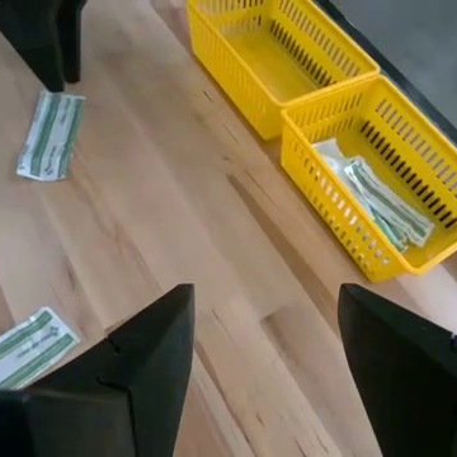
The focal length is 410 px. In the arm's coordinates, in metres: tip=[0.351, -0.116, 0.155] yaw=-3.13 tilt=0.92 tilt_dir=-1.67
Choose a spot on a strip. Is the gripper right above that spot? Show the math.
Strip: at (18, 356)
Spot straight below the gripper: (213, 404)
Error right in the image ≈ -0.117 m
Error up in the image ≈ 0.021 m
Image right, in the arm's axes = (cos(yaw), sin(yaw)) = (cos(-3.13), sin(-3.13)) = (-1.000, -0.012)
Image up, in the arm's axes = (-sin(yaw), cos(yaw)) = (0.012, -1.000)
Move = error right × image right + error up × image up = -0.117 × (-1.000, -0.012) + 0.021 × (0.012, -1.000) = (0.117, -0.020) m
Target = tip + move = (0.351, -0.116) + (0.117, -0.020) = (0.468, -0.136) m
Distance to move = √(0.117² + (-0.020)²) = 0.119 m
Lined up (within 0.02 m)? 0.119 ≥ 0.02, so no
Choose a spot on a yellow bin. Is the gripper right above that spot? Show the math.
Yellow bin: at (359, 113)
Spot straight below the gripper: (213, 404)
Error right in the image ≈ 0.121 m
Error up in the image ≈ 0.239 m
Image right, in the arm's axes = (cos(yaw), sin(yaw)) = (cos(-3.13), sin(-3.13)) = (-1.000, -0.012)
Image up, in the arm's axes = (-sin(yaw), cos(yaw)) = (0.012, -1.000)
Move = error right × image right + error up × image up = 0.121 × (-1.000, -0.012) + 0.239 × (0.012, -1.000) = (-0.118, -0.240) m
Target = tip + move = (0.351, -0.116) + (-0.118, -0.240) = (0.233, -0.356) m
Distance to move = √((-0.118)² + (-0.240)²) = 0.267 m
Lined up (within 0.02 m)? 0.267 ≥ 0.02, so no
